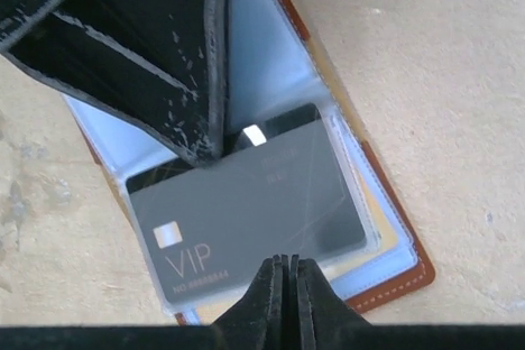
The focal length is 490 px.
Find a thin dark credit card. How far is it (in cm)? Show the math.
Location: (245, 210)
Edges: (146, 246), (341, 173)
Apparent size = √((341 − 146)² + (246 − 173)²) = 208 px
True size ≈ 8.4 cm
Distance = focal length × true size ÷ apparent size = 490 × 8.4 ÷ 208 = 19.8 cm
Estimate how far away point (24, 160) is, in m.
0.216
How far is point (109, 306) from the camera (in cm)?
21.1
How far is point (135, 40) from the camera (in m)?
0.139
